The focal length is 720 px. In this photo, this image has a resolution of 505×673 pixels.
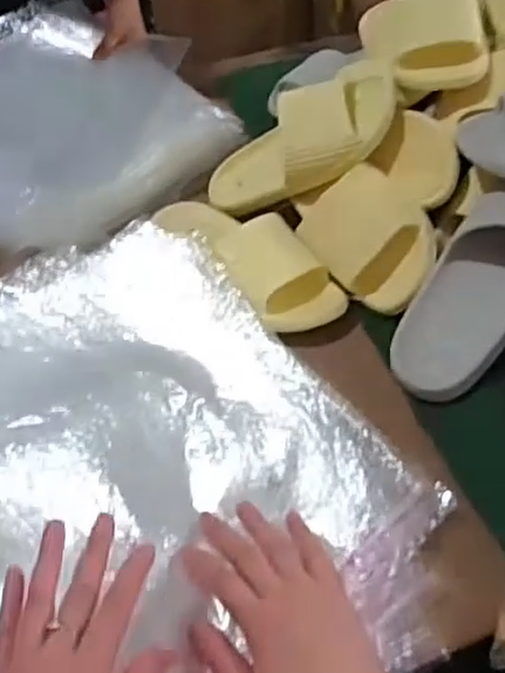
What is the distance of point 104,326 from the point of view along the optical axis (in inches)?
26.75

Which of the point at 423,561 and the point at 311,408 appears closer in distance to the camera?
the point at 423,561

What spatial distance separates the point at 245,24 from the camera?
2569 mm

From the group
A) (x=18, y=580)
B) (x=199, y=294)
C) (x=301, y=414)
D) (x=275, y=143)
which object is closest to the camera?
(x=18, y=580)

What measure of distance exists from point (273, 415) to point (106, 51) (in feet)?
2.29

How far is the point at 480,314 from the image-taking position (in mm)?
654

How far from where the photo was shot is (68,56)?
103.1 cm

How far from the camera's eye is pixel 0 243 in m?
0.80

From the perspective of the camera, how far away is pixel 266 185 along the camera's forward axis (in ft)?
2.83

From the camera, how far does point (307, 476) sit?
574 mm

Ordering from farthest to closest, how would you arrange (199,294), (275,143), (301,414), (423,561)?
(275,143), (199,294), (301,414), (423,561)

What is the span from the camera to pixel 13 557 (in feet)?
1.75

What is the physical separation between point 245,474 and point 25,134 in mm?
625

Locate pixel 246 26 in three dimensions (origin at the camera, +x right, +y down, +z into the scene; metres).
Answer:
(-0.022, -1.172, 2.576)

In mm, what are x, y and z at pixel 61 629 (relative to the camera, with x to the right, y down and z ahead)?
(-111, 167, 446)

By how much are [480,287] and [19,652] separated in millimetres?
468

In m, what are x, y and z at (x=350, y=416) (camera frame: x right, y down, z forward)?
(0.081, 0.062, 0.596)

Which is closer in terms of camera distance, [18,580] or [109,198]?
[18,580]

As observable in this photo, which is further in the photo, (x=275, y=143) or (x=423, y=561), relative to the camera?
(x=275, y=143)

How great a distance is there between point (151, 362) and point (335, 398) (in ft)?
0.54

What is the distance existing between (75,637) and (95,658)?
1.7 centimetres

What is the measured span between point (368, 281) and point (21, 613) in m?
0.43

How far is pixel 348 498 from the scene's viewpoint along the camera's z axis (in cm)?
56.4
